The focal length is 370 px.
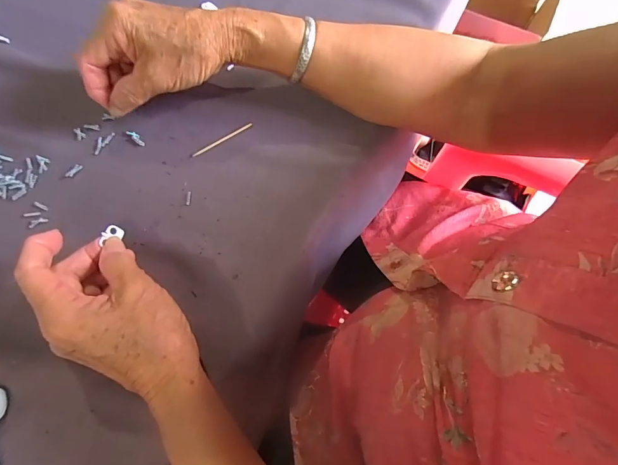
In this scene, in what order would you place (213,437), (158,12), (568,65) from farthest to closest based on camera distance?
1. (158,12)
2. (568,65)
3. (213,437)

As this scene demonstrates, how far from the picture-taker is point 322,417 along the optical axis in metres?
0.328

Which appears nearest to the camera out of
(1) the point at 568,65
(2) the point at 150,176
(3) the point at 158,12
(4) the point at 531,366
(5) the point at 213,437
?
(4) the point at 531,366

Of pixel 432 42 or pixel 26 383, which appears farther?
pixel 432 42

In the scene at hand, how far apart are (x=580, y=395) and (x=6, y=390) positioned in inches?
13.78

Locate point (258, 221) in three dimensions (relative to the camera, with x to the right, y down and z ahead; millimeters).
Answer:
(-43, -9, 314)

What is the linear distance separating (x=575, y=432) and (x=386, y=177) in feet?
0.954

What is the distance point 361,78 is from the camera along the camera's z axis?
30.9cm

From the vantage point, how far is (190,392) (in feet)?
0.727

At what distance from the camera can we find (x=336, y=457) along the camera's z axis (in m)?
0.303

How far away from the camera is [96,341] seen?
8.57 inches

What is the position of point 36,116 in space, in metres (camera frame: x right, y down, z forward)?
(-0.249, -0.106, 0.344)

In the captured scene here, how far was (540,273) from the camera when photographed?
0.180 metres

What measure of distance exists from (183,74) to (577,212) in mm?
285

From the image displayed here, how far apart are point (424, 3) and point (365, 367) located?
0.373 meters

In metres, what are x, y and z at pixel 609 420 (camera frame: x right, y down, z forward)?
(0.116, 0.072, 0.138)

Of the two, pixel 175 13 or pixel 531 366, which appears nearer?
pixel 531 366

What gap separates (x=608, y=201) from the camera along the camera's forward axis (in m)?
0.182

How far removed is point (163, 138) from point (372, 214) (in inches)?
8.77

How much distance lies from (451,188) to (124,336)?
0.371m

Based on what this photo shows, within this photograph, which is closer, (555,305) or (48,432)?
(555,305)

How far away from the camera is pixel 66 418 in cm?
25.9

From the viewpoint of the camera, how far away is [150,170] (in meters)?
0.332
